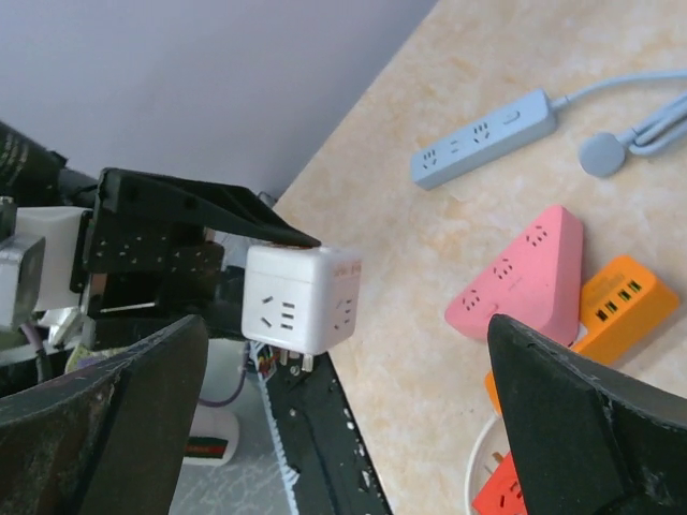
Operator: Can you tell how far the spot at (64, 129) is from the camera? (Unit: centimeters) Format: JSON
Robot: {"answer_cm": 71}
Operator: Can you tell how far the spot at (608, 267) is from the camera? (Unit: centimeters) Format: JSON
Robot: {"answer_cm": 36}
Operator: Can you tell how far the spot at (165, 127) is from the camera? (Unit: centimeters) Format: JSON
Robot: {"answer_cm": 75}
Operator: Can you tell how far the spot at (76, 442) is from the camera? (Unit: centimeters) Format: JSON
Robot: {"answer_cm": 8}
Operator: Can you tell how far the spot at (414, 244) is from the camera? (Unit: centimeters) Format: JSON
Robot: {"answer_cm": 56}
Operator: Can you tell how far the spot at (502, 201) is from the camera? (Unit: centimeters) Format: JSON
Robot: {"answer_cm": 49}
